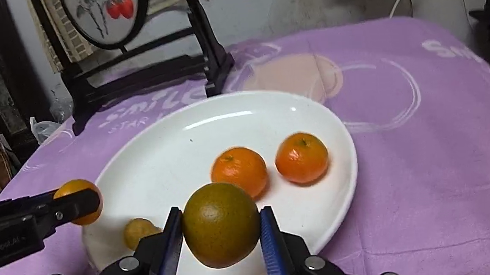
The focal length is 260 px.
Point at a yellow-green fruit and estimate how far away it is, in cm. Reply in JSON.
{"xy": [220, 220], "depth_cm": 10.6}
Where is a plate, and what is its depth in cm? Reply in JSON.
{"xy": [154, 174], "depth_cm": 28.7}
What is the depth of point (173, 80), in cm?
51.8
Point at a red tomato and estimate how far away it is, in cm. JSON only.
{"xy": [126, 6], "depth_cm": 37.5}
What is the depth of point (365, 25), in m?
0.407
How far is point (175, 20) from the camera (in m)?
1.009
